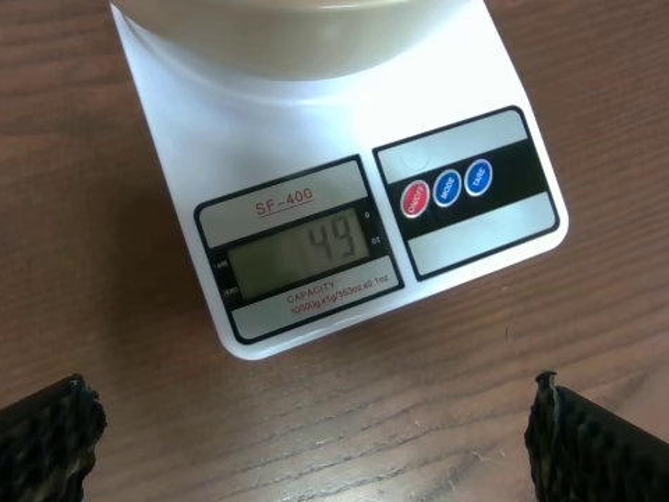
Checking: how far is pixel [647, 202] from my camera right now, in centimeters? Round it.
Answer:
about 21 centimeters
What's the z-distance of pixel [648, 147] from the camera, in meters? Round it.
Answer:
about 0.22 meters
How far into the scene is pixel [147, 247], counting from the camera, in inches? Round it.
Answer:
about 7 inches
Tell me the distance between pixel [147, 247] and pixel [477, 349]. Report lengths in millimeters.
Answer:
about 143 millimeters
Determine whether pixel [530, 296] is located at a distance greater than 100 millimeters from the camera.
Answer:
yes
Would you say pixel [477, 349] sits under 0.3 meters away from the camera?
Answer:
yes
